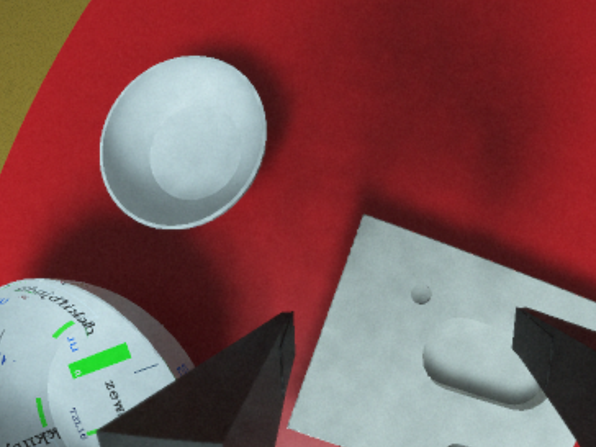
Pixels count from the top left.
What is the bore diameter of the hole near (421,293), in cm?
0.9 centimeters
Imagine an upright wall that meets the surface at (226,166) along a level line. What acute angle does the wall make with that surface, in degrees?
88°
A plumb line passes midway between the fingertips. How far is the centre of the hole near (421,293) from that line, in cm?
1.6 centimeters
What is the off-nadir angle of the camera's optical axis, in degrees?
9°
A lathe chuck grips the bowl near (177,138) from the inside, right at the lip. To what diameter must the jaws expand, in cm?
8.2 centimeters
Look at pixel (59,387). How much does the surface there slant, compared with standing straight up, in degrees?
90°
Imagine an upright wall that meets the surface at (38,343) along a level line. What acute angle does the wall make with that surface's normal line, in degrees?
53°
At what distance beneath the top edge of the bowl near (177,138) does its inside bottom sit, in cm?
2.5 centimeters
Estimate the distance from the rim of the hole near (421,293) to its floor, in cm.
0.3 centimeters
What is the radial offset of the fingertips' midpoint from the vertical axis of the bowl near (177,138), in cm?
13.0 centimeters
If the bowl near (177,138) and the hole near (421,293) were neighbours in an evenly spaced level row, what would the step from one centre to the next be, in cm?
13.3 centimeters
